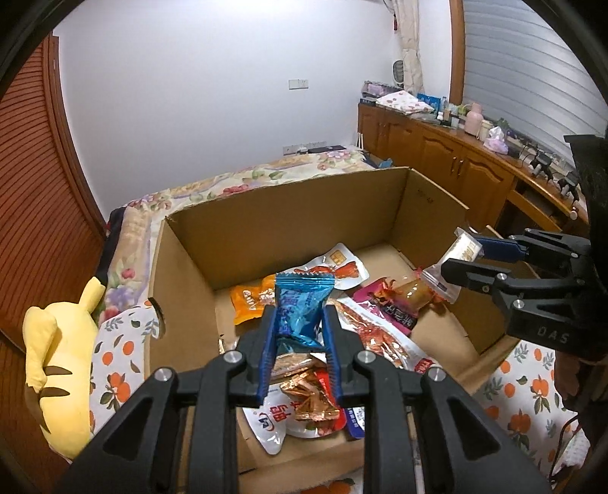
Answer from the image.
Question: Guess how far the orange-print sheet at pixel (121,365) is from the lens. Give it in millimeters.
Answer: 198

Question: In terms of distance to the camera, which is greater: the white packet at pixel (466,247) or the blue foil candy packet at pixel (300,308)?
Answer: white packet

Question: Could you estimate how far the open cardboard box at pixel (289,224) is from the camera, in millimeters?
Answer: 271

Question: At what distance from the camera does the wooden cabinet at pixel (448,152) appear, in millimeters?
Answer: 1199

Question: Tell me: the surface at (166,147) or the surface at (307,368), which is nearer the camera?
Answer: surface at (307,368)

